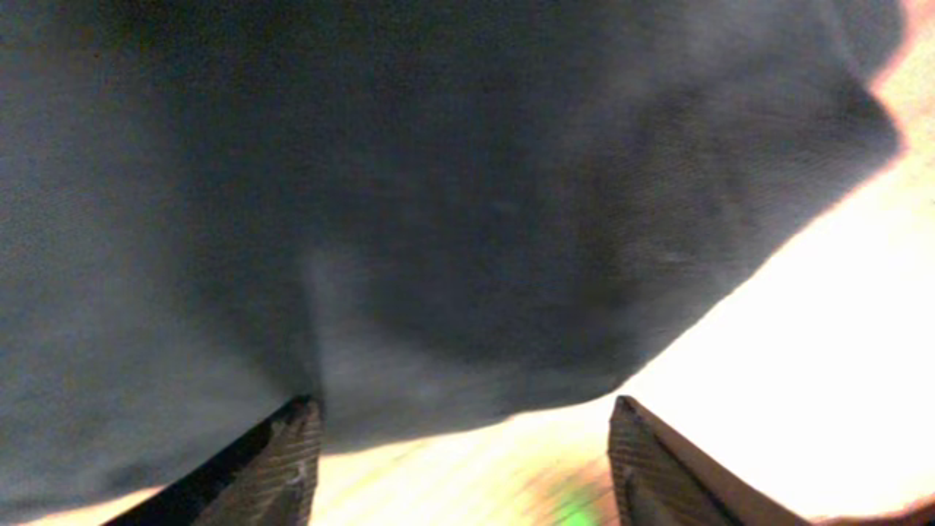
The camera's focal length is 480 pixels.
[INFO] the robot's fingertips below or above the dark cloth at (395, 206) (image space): below
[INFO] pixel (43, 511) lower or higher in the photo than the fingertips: lower
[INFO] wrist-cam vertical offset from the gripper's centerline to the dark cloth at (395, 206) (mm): up 43
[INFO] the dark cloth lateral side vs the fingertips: left
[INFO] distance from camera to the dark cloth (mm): 89
